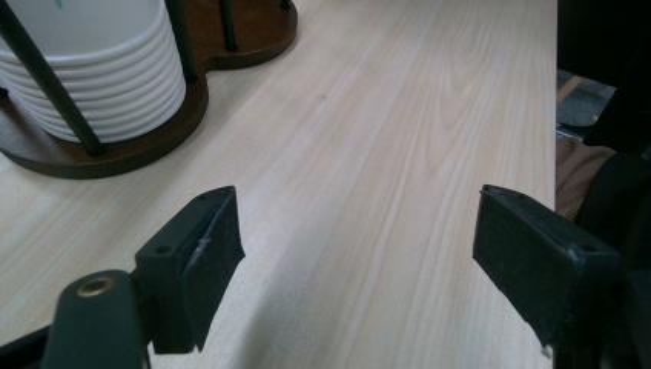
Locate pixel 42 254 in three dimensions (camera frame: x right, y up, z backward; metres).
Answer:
(-0.117, -0.029, -0.136)

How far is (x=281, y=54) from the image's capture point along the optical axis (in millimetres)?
231

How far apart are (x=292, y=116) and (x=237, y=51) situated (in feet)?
0.189

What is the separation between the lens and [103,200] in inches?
6.04

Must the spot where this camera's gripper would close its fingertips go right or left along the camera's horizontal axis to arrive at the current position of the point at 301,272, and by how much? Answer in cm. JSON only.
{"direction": "left", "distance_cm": 2.0}

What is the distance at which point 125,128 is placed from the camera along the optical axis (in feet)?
0.506

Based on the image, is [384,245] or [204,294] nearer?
[204,294]

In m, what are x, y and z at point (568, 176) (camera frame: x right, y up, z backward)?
(0.210, 0.008, -0.285)

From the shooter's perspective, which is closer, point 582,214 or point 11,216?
point 11,216

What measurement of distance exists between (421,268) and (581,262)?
9.7cm

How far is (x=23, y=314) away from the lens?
12.4cm

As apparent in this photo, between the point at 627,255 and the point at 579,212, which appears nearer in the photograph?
the point at 627,255

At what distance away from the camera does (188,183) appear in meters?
0.164

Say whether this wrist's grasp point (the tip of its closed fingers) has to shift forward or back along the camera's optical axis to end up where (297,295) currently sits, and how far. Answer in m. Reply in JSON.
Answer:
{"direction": "forward", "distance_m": 0.028}

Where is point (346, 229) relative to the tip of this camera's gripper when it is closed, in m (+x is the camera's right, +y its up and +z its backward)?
(0.000, -0.014, -0.049)

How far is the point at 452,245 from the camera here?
165 mm

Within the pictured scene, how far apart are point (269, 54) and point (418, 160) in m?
0.120

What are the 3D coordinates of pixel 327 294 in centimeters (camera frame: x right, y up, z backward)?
(0.1, -4.7, -14.4)

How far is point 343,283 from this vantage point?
5.79 inches

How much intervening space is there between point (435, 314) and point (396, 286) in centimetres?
2.0

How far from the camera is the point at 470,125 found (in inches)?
8.55

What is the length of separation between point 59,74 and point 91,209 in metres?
0.059

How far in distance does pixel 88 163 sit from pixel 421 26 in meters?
0.258

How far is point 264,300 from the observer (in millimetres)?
138

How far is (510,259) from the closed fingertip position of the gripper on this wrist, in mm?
49

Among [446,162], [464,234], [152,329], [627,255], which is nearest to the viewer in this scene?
[152,329]

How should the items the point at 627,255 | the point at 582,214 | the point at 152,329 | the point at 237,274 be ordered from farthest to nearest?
the point at 582,214 > the point at 627,255 > the point at 237,274 > the point at 152,329
